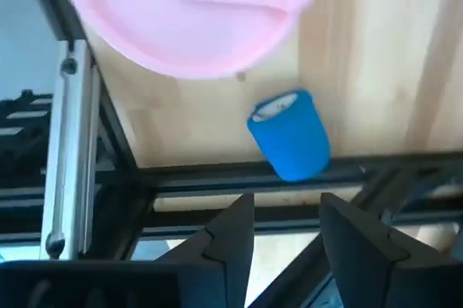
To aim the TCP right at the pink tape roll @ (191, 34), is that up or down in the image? up
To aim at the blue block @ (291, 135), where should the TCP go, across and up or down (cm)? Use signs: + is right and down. [1.0, -0.1]
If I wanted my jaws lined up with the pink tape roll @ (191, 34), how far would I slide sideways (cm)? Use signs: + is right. -3.8
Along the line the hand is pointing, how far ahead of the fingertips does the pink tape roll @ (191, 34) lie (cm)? 2.2
